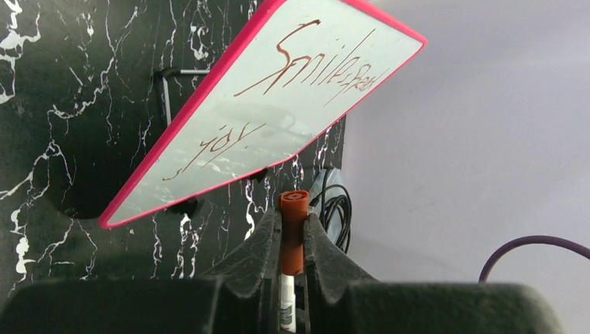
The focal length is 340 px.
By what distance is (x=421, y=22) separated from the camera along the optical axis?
33.75 inches

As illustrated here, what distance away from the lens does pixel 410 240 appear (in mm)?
807

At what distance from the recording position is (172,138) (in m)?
0.222

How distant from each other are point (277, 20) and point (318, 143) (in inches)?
22.63

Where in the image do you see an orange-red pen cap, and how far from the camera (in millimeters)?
(293,226), 133 millimeters

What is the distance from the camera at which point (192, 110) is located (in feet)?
0.674

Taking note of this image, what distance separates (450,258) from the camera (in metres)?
0.761

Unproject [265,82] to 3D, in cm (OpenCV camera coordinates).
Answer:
(-2.1, -5.9, 23.6)

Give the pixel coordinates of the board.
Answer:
(300, 117)

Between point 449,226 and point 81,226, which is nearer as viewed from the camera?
point 81,226

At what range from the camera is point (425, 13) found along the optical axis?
854 mm

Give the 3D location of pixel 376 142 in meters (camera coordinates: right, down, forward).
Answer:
(0.212, -0.062, 0.876)

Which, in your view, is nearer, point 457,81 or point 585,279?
point 585,279

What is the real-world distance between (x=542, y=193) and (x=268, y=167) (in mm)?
587

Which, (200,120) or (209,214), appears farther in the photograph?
(209,214)

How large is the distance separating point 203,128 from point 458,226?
0.700 m

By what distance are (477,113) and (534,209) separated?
0.786ft

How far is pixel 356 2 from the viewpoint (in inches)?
8.20

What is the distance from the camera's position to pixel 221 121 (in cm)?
24.9
